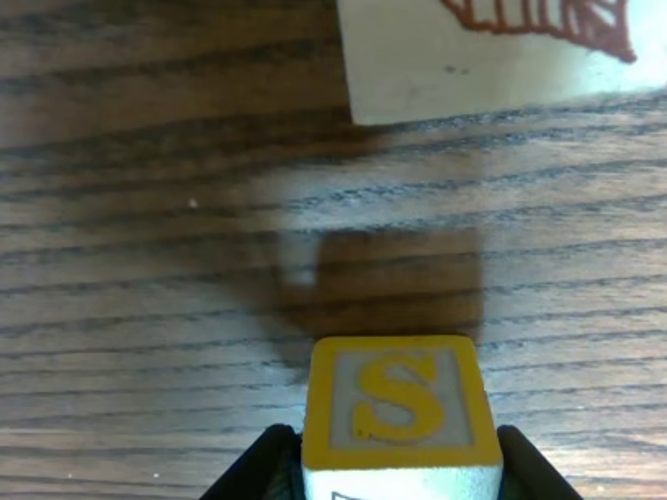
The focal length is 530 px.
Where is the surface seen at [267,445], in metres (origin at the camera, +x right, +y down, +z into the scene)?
(-0.010, 0.030, 0.082)

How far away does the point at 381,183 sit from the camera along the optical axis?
0.280 feet

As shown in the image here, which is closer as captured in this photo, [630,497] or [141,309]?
[141,309]

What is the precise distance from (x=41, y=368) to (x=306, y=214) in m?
0.063

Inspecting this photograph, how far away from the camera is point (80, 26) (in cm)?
7.6

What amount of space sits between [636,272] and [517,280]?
0.022 meters

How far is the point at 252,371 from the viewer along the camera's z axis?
0.107 m

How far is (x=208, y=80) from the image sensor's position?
78 millimetres

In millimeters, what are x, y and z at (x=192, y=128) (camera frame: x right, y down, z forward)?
(-21, -18, 82)

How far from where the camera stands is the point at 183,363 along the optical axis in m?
0.106

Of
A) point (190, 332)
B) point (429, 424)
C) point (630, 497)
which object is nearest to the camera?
point (429, 424)

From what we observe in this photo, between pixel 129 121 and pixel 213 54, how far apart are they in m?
0.017

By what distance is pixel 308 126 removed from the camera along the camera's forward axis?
81 millimetres

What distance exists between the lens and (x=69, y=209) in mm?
90

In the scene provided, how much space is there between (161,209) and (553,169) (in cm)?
6.4

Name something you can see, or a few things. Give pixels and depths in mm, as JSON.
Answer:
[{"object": "wooden table", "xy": [54, 301], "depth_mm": 99}, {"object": "pale leaf block", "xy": [510, 40], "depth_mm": 46}]

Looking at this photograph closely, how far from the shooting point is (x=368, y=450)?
3.01 inches

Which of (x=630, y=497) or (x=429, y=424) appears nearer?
(x=429, y=424)
